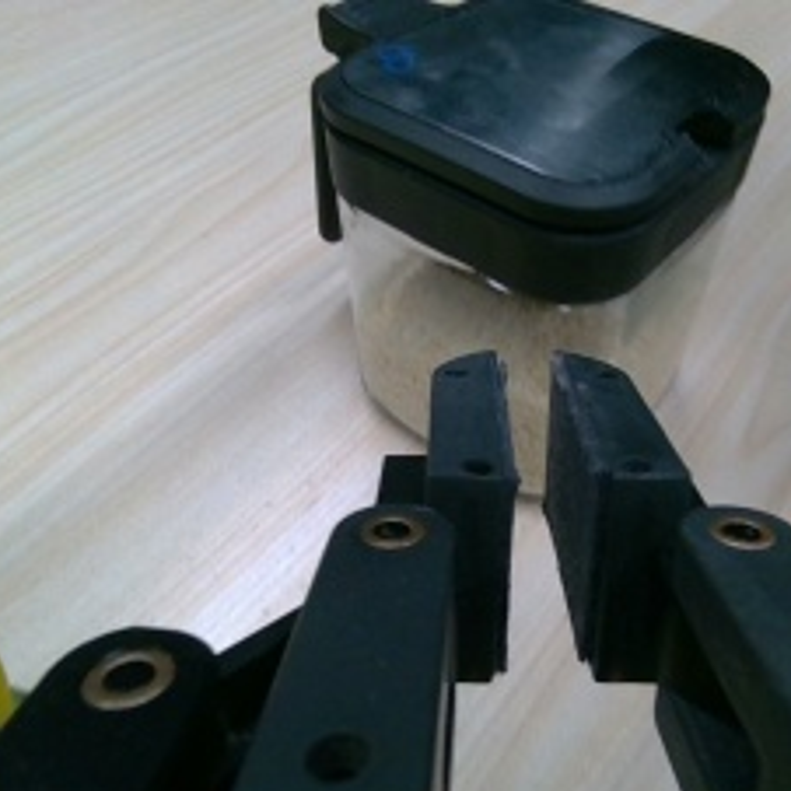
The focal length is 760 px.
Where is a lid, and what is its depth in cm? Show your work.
Position in the image: (537, 127)
Edges: (316, 83), (728, 195)
Span in pixels = sqrt((728 - 316)^2 + (195 - 83)^2) = 427 px
True span ≈ 8.4 cm
Depth = focal length * true span / span in pixels = 760 * 8.4 / 427 = 15.0 cm
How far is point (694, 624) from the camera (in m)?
0.072
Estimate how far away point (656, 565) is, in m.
0.081
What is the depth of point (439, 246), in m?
0.145
